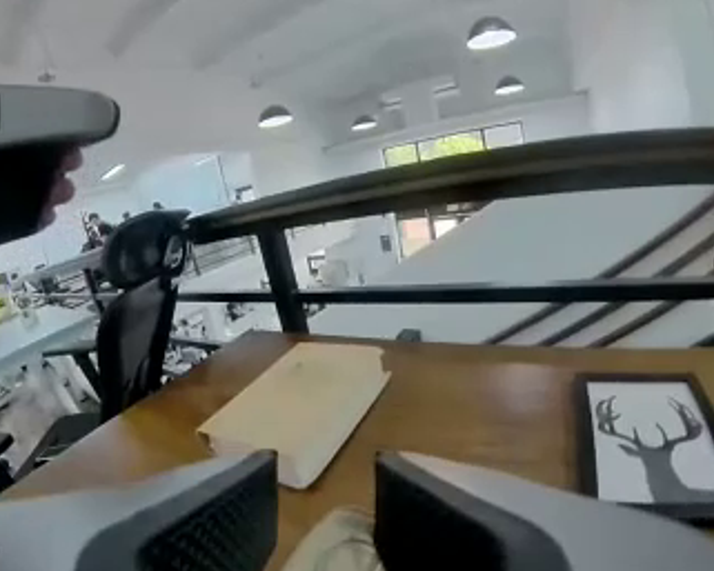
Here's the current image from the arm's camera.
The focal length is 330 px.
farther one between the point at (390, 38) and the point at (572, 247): point at (390, 38)
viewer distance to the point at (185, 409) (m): 0.5
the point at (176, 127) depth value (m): 4.7
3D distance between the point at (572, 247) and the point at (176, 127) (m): 5.6
